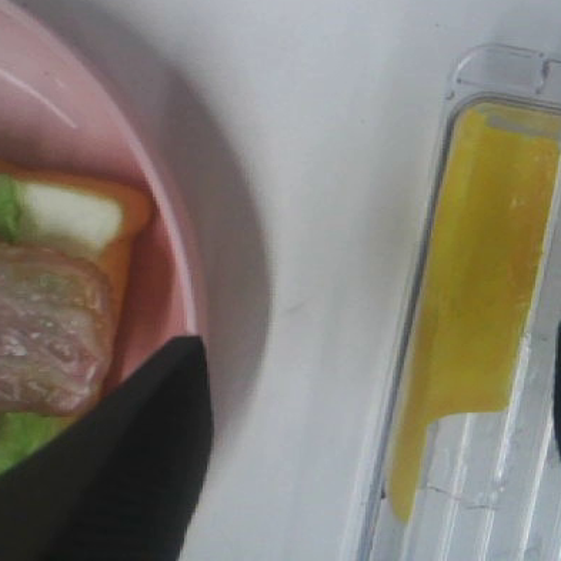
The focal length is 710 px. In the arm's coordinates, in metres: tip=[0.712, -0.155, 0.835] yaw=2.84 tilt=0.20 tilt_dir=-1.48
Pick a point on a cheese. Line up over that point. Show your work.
Cheese: at (480, 276)
Going straight down, the gripper lands at: (387, 240)
Offset right in the picture ≈ 0.027 m
Offset up in the picture ≈ -0.007 m
Picture right, in the arm's axes = (cos(yaw), sin(yaw)) = (cos(2.84), sin(2.84)) = (-0.955, 0.297)
Picture up, in the arm's axes = (-sin(yaw), cos(yaw)) = (-0.297, -0.955)
Move = offset right × picture right + offset up × picture up = 0.027 × (-0.955, 0.297) + (-0.007) × (-0.297, -0.955) = (-0.024, 0.015) m
Target = tip + move = (0.712, -0.155) + (-0.024, 0.015) = (0.688, -0.140) m
Distance to move = √((-0.024)² + 0.015²) = 0.028 m
Already lined up (within 0.02 m)? 0.028 ≥ 0.02, so no
